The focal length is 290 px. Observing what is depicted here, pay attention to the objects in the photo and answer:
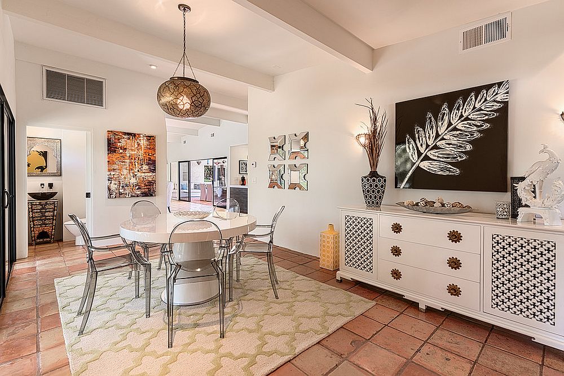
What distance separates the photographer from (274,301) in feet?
9.21

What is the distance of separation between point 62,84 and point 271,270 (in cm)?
427

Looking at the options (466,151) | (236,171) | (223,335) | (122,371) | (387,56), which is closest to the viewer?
(122,371)

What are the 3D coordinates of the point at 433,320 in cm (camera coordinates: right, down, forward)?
(132, 115, 252)

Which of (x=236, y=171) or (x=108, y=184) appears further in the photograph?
(x=236, y=171)

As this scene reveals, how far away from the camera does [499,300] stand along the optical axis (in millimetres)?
2273

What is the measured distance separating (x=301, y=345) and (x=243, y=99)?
18.2 ft

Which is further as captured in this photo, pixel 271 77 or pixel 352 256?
pixel 271 77

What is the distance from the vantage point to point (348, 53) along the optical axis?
330 cm

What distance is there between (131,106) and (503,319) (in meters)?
5.72

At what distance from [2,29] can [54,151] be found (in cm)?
306

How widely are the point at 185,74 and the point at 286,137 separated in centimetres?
197

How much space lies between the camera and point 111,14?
2.98 metres

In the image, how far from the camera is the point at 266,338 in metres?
2.18

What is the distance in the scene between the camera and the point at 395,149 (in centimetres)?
344

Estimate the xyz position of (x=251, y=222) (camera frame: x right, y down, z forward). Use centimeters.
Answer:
(-30, 34, 280)

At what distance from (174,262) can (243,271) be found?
4.99 feet

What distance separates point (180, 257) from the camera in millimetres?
2752

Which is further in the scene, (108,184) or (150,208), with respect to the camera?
(108,184)

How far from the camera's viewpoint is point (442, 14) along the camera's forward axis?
9.29ft

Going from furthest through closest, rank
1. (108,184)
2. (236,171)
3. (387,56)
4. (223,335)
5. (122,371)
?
(236,171) → (108,184) → (387,56) → (223,335) → (122,371)

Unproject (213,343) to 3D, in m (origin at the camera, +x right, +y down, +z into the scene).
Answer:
(-0.50, 1.13, 2.11)

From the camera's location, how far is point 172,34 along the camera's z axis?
11.1 feet
